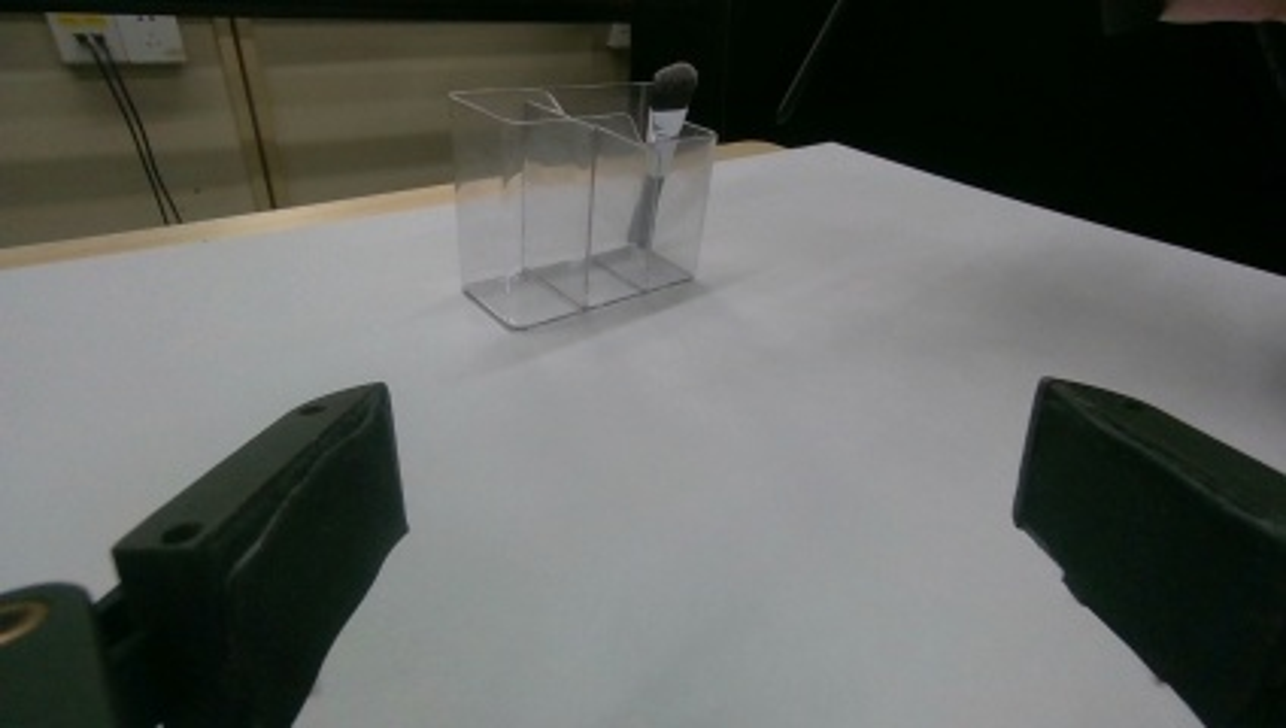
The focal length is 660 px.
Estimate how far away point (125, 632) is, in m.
0.06
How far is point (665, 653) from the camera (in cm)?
18.4
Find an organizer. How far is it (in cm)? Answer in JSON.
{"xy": [586, 204], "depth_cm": 31.1}
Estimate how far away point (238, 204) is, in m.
1.33
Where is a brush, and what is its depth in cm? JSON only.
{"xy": [659, 156], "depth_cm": 32.6}
